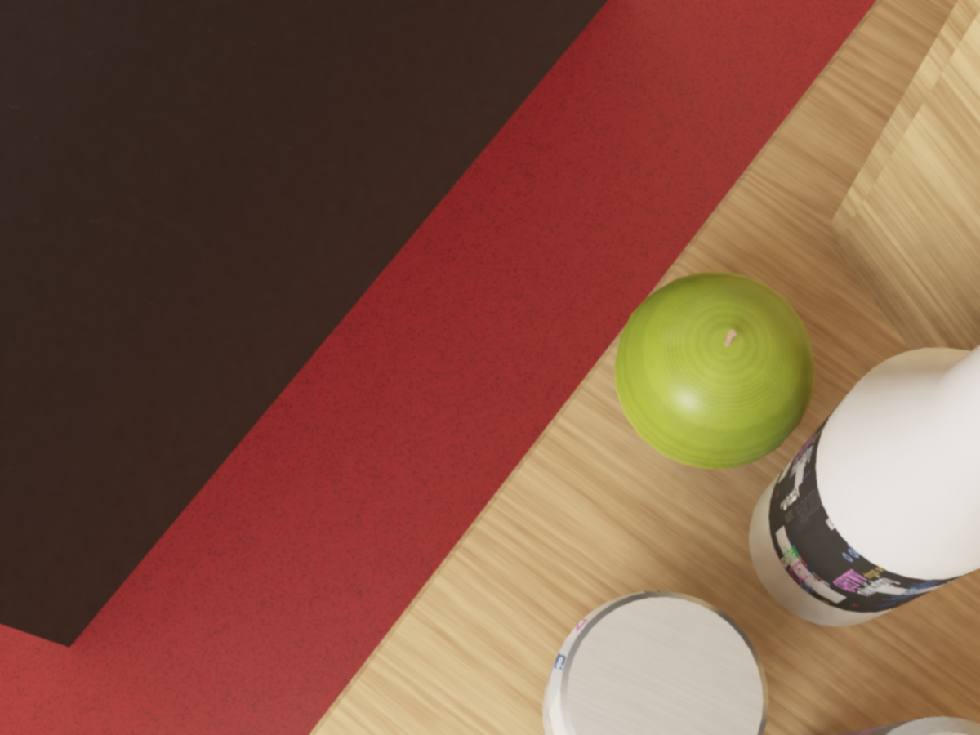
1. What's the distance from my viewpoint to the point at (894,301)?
about 525 mm
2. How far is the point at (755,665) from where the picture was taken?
about 410 mm
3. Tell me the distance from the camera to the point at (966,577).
about 511 mm
